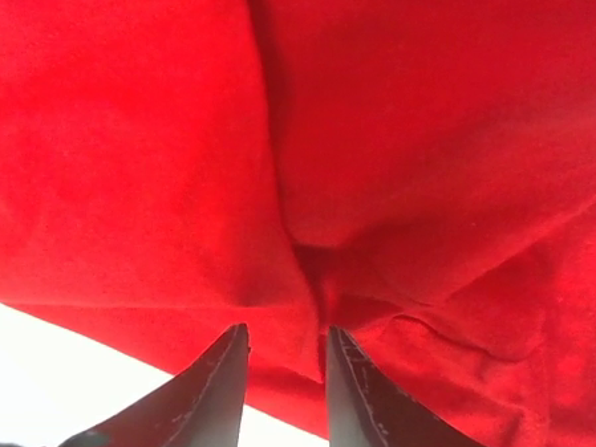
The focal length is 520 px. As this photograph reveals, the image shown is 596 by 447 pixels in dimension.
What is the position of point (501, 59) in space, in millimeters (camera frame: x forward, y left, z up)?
(129, -50, 40)

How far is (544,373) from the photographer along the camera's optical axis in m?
0.161

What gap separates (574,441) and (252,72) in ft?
0.523

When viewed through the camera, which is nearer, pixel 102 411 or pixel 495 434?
pixel 495 434

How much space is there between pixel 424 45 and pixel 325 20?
0.027 meters

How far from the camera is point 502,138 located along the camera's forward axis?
13.4 cm

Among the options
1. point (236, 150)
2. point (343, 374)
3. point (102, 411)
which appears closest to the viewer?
point (343, 374)

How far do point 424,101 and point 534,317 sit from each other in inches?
2.84

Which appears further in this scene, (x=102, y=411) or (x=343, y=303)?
(x=102, y=411)

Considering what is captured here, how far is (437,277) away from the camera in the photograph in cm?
15.2

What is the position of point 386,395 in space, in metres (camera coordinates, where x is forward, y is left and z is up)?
(0.096, -0.017, -0.033)

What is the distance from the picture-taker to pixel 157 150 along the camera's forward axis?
0.516ft

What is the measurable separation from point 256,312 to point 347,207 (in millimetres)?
45

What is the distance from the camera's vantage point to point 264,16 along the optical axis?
0.471ft

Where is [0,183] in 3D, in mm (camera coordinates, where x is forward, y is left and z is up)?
(165, 93, 12)

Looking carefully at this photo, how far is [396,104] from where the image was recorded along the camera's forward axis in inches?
5.65

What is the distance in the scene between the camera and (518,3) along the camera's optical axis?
0.398 feet

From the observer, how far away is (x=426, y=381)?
176 mm

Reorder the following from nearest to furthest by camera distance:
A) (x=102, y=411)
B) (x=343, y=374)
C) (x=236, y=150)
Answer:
1. (x=343, y=374)
2. (x=236, y=150)
3. (x=102, y=411)

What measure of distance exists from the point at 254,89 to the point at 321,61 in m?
0.020

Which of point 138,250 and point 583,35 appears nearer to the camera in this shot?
point 583,35

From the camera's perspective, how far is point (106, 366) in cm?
25.5

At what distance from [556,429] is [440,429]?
119mm
